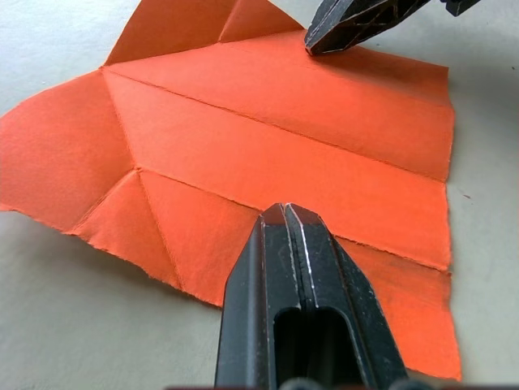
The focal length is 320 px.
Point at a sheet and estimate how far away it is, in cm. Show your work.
Location: (268, 137)
Edge pixels: (46, 90), (448, 220)
Size in the image = √((448 - 46)² + (220 - 90)²) = 422 px
Actual size ≈ 14.4 cm
Depth = focal length × actual size / size in the image = 320 × 14.4 / 422 = 10.9 cm
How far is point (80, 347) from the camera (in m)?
0.079
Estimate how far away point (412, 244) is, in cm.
9.9
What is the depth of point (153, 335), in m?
0.082
